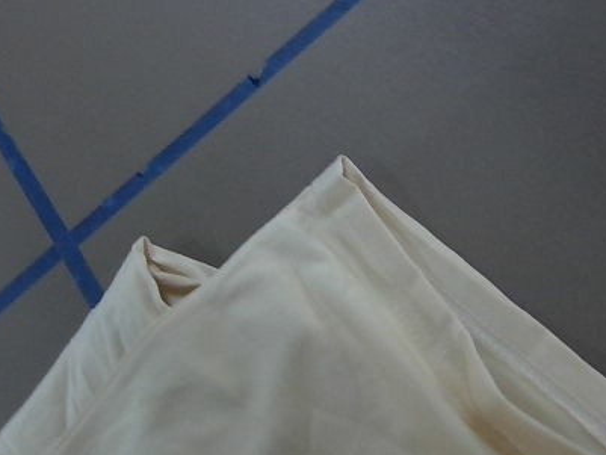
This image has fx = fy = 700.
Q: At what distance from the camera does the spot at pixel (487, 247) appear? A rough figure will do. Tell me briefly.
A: I'd say 291 mm.
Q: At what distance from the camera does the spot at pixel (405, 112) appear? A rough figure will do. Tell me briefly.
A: I'd say 316 mm.
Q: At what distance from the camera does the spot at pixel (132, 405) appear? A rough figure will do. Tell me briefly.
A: I'd say 310 mm.
